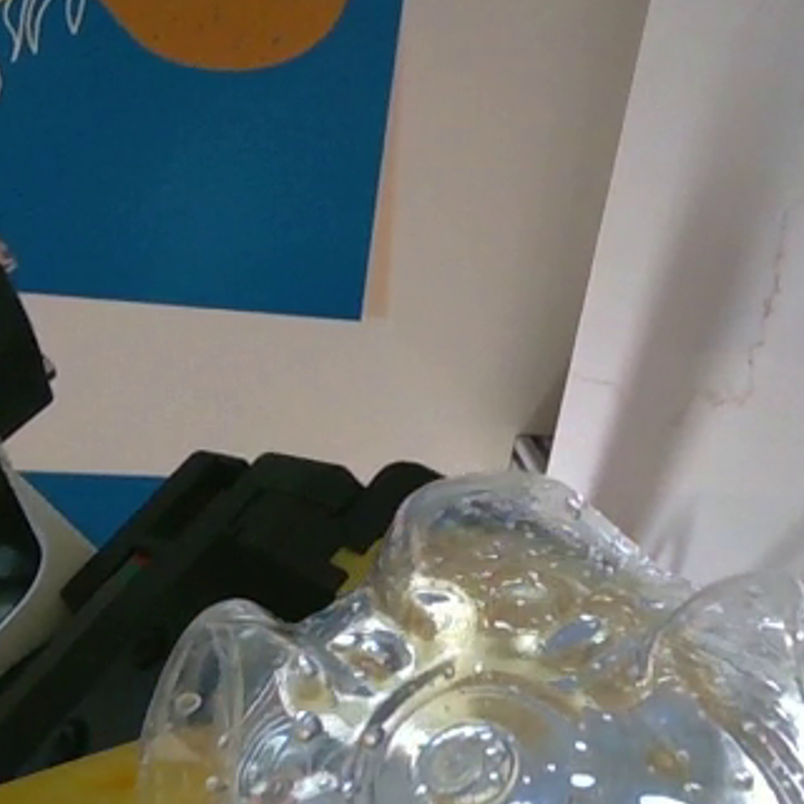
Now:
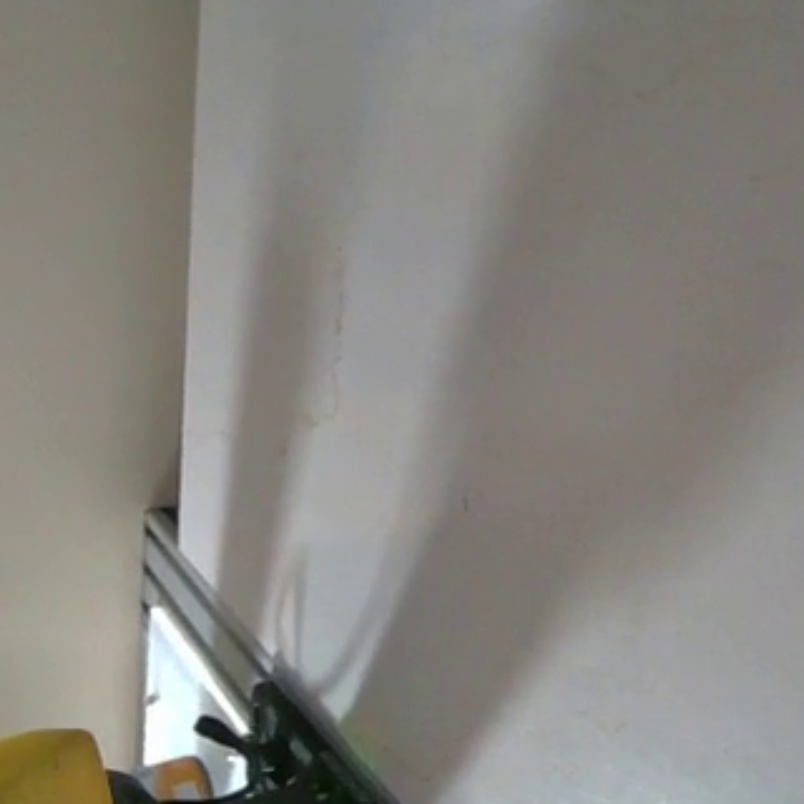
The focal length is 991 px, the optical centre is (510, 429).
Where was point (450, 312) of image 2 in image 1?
out of view
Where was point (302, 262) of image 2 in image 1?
[736, 235]
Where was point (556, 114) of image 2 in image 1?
out of view
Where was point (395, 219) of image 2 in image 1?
out of view
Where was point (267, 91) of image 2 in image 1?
[727, 46]
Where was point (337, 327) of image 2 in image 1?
[766, 312]
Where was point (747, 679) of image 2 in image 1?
out of view
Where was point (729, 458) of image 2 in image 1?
out of view
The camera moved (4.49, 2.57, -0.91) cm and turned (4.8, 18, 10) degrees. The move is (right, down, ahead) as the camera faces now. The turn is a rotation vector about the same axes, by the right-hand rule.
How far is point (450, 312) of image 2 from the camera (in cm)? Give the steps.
In image 1: out of view, so can't triangulate
Estimated depth ≈ 37.5 cm
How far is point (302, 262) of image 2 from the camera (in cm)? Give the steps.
In image 1: (736, 235)
Lens distortion: small
With the camera's turn undone = (736, 235) rotated by (-4.8, -18, -10) degrees = (392, 314)
Shift in x = 392 − 302 = 90 px
Pixels from centre = 392 − 510 = -118 px
Depth = (focal length × move right − pixels from centre × move ahead) ÷ shift = (991 × 4.49 − (-118) × (-0.91)) ÷ 90 = (4449.59 − 107.38) ÷ 90 = 4342.21 ÷ 90 = 48.2 cm
